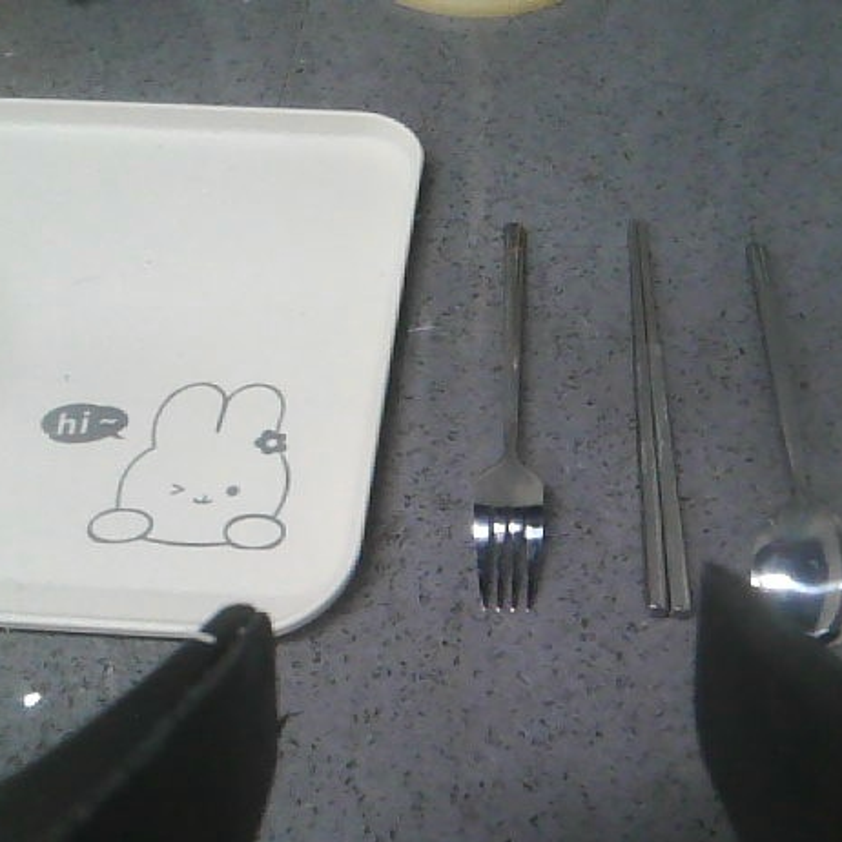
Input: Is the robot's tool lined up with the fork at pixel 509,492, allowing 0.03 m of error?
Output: no
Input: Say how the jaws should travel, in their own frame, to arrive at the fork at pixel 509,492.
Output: right by 0.008 m, down by 0.067 m, forward by 0.192 m
